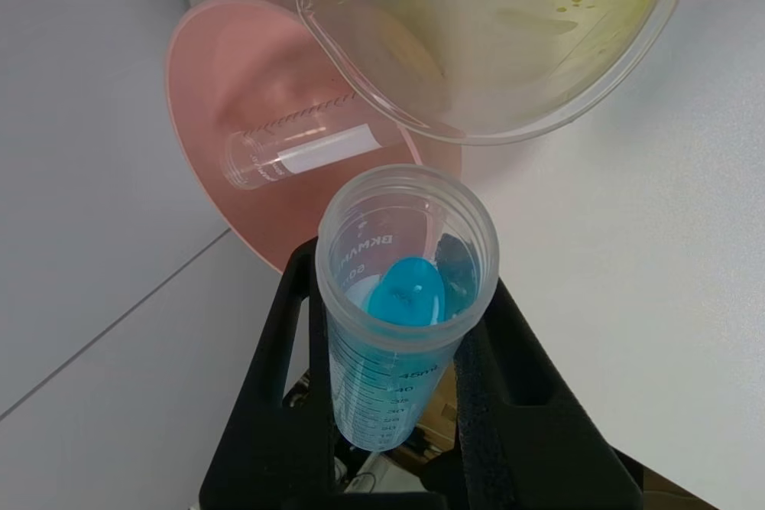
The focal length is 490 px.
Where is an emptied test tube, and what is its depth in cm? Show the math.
Location: (338, 128)
Endpoints: (299, 111), (317, 166)
Apparent size = sqrt((317 - 299)^2 + (166 - 111)^2) = 58 px
Real size: about 2.7 cm
Distance = focal length * real size / apparent size = 490 * 2.7 / 58 = 22.8 cm
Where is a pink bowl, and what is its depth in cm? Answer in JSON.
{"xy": [253, 71], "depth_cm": 24.4}
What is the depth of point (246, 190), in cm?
27.8
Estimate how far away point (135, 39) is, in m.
0.274
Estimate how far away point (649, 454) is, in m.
0.308
